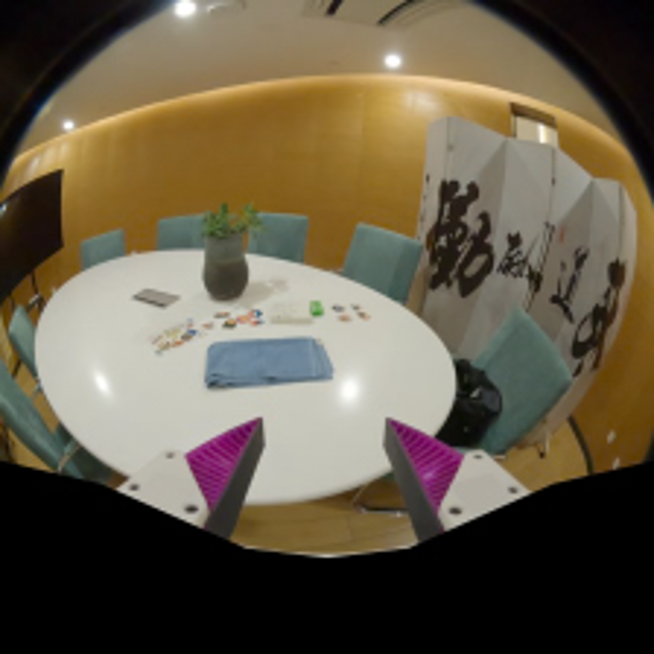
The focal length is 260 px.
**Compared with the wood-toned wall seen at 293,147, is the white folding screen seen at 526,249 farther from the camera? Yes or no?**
no

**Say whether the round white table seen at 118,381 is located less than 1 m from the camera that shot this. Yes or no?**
yes

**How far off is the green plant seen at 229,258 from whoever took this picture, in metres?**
About 0.942 m.

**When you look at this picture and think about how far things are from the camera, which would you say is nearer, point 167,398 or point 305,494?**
Point 305,494 sits closer.

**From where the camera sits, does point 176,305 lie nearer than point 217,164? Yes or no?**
yes

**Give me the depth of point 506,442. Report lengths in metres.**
Roughly 0.659 m.

